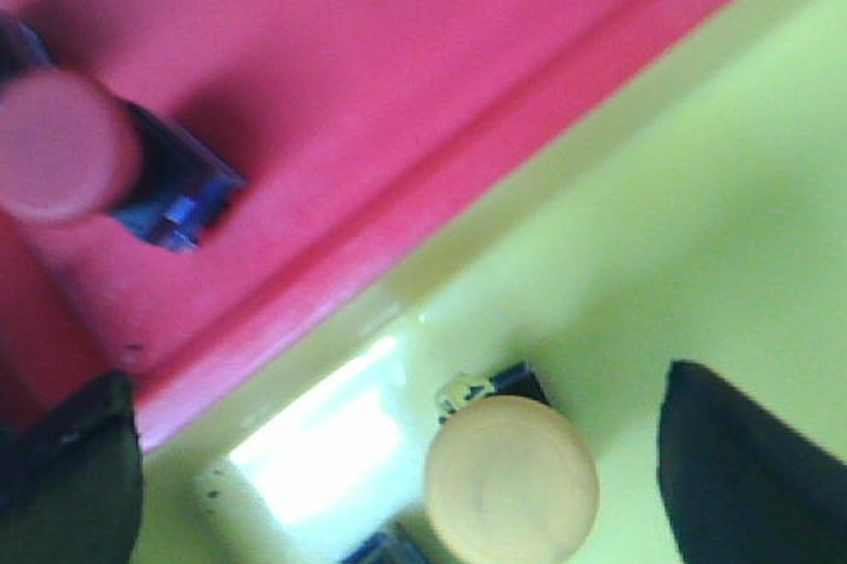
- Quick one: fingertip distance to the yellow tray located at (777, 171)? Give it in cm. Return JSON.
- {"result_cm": 17.9}
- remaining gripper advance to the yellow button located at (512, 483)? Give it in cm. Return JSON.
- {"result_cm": 5.2}
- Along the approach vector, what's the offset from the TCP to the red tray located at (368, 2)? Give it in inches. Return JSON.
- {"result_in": 7.2}
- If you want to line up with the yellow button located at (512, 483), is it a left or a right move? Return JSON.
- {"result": "right"}
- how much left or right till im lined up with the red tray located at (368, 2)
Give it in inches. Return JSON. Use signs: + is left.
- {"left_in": 0.5}
